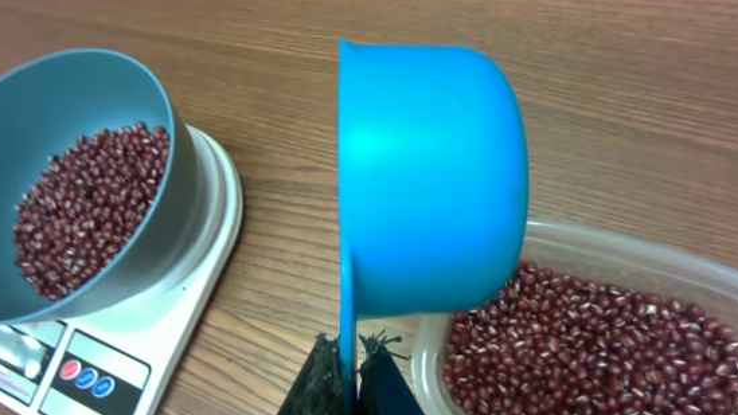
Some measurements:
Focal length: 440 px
Under 70 mm from the camera, point (367,144)? (Y/N) N
Under 200 mm from the camera, point (334,249)? (Y/N) N
Under 100 mm from the camera, point (571,171)? (Y/N) N
Under 600 mm from the camera, point (16,120)? (Y/N) Y
Under 600 mm from the camera, point (215,222)? (Y/N) Y
Under 400 mm from the camera, point (23,176)? (Y/N) Y
I'm wondering how far point (334,249) is from point (16,120). Measure in mm. Reply in plain English. It's about 228 mm.
What distance separates point (571,171) from point (230,399)? Measure in mm. Reply in plain English. About 272 mm, straight-line.
